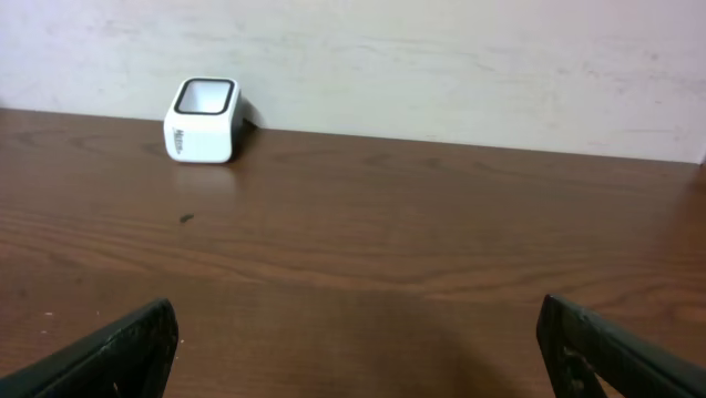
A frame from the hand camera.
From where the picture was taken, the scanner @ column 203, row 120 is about 46.5 centimeters away.
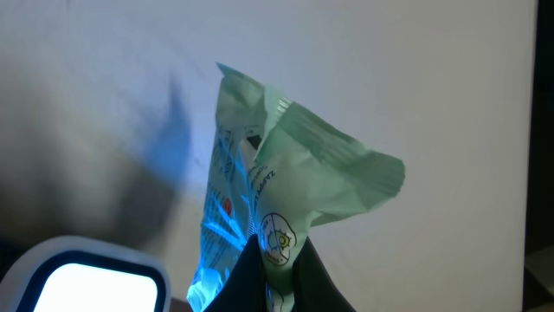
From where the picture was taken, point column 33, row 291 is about 11.7 centimeters away.
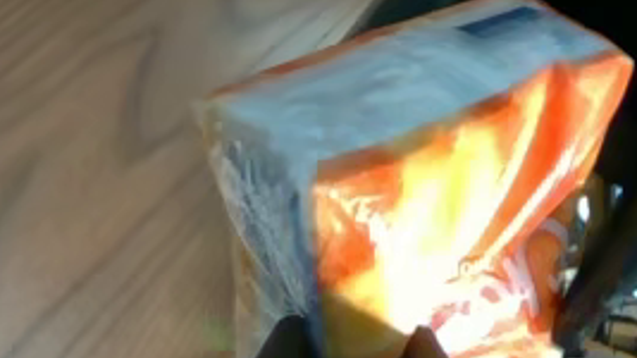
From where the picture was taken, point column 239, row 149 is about 8.5 centimeters away.
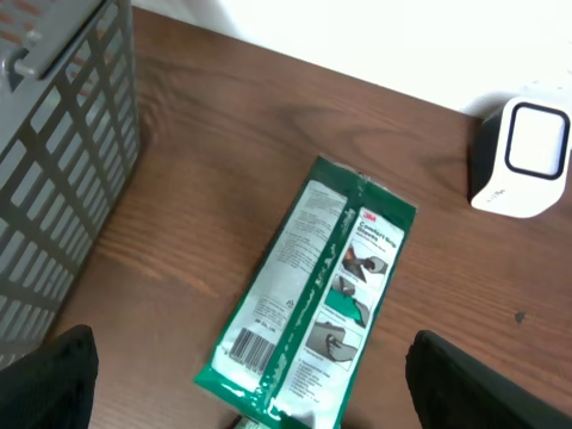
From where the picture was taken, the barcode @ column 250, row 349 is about 36.3 centimeters away.
